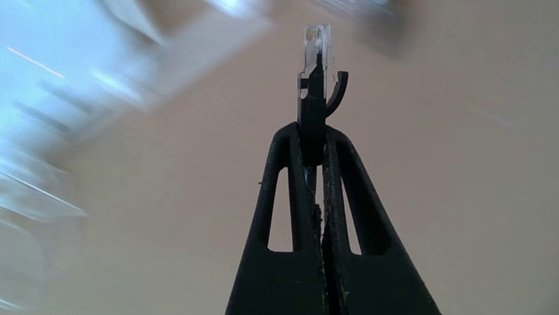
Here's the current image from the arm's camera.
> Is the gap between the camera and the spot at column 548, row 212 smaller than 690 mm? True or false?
True
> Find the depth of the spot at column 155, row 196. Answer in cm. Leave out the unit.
38.3
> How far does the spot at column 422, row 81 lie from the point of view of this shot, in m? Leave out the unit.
0.419
